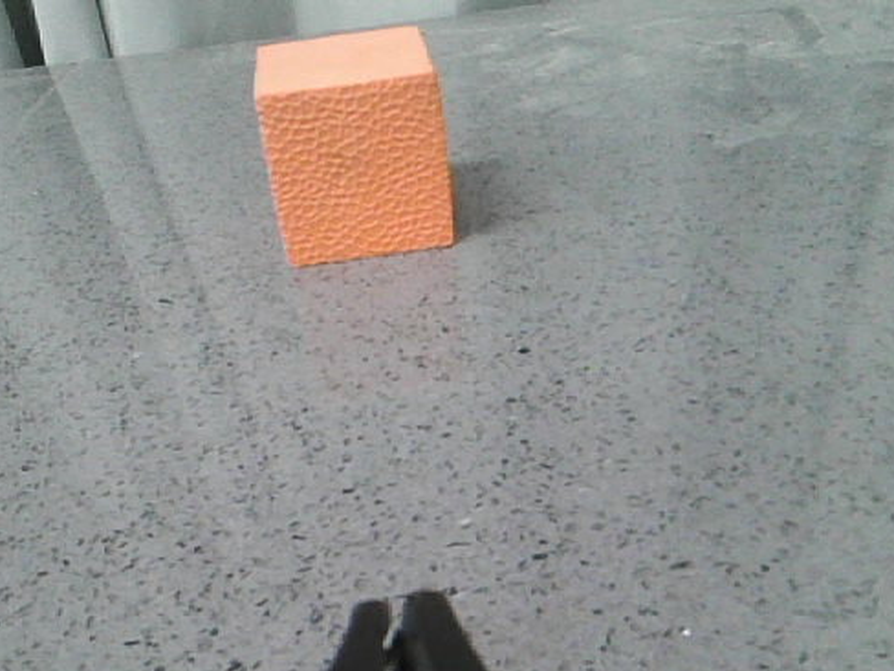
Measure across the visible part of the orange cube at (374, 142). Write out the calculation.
Physical size ≈ 5.9 cm
Edges: (266, 158), (445, 133)
Apparent size = √((445 − 266)² + (158 − 133)²) = 181 px
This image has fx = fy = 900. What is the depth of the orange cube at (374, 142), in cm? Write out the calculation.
Depth = focal length × physical size / apparent size = 900 × 5.9 / 181 = 29.3 cm
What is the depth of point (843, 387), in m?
0.23
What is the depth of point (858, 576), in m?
0.18
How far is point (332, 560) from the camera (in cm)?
19.9
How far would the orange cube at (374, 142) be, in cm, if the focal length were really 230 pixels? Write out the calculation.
Depth = focal length × physical size / apparent size = 230 × 5.9 / 181 = 7.5 cm
